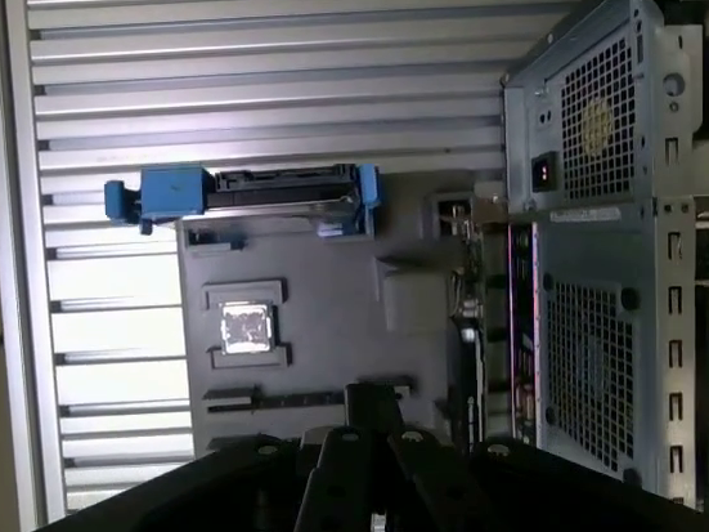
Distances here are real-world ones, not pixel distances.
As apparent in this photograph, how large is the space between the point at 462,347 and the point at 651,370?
0.348 feet

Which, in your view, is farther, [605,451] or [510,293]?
[510,293]

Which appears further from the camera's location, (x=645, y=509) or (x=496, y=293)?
(x=496, y=293)

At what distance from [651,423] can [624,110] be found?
0.477 feet

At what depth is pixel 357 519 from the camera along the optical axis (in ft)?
0.260

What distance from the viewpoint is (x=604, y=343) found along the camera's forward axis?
0.822 feet

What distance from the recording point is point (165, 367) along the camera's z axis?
1.215 feet

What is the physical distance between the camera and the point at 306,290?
1.196 feet

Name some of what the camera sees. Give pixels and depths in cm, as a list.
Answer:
- small square silver chip (246, 327): 35.3 cm

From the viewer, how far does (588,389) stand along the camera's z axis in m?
0.266

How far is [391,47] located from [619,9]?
0.166 meters

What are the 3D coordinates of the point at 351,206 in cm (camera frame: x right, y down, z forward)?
(-0.1, -2.7, 23.4)

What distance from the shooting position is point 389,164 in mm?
370

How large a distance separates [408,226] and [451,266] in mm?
42

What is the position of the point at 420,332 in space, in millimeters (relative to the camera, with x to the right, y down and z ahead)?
(30, 31, 235)

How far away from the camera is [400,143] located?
370 mm

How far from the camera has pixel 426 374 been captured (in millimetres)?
372

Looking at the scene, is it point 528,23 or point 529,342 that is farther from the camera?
point 528,23
